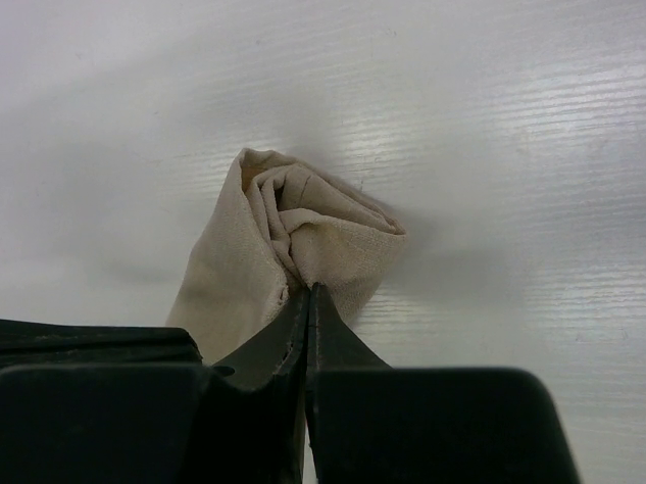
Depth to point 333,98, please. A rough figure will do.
182 mm or so.
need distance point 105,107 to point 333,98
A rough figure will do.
About 133 mm apart.
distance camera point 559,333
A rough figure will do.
Maybe 171 mm.
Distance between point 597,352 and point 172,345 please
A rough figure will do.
About 170 mm.
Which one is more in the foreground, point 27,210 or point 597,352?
I'd say point 597,352.
